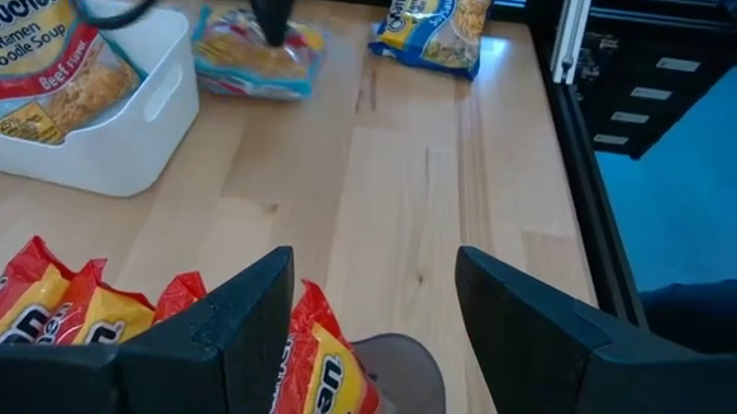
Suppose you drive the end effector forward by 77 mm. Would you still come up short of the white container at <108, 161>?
yes
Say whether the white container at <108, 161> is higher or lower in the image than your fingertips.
higher
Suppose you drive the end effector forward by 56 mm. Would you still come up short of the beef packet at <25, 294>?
no
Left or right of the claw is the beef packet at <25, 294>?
left
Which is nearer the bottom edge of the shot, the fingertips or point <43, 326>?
point <43, 326>
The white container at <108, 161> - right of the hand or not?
no
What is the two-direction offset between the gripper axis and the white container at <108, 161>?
176 mm left, then 26 mm down
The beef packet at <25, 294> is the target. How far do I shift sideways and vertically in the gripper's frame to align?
136 mm left, then 41 mm down
